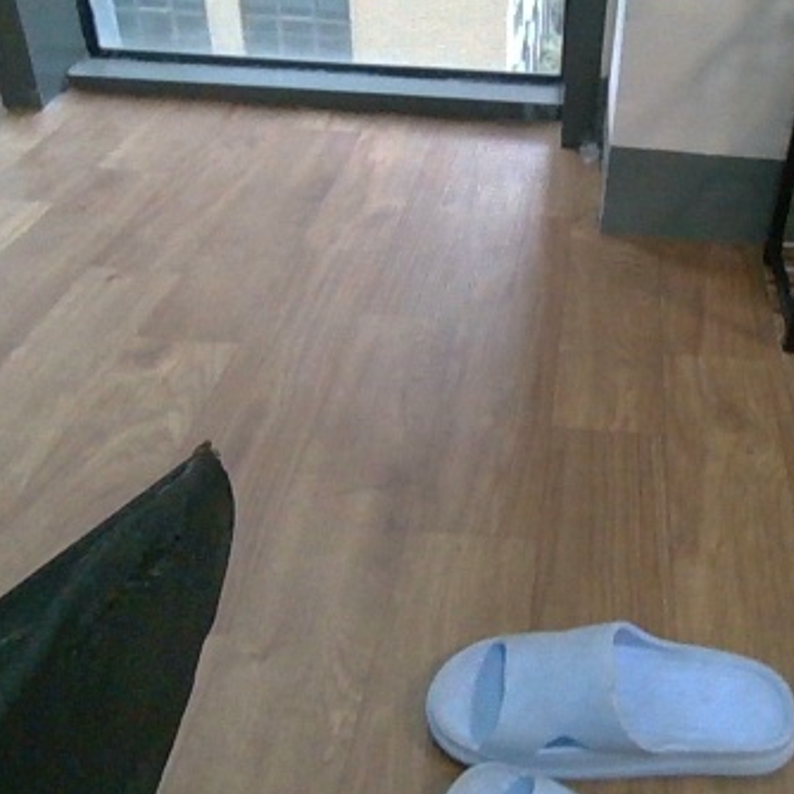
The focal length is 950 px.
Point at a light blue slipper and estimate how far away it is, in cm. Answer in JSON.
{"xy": [585, 702], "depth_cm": 58.0}
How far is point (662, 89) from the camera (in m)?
1.01
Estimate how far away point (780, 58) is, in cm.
97.6
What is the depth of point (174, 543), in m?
0.09
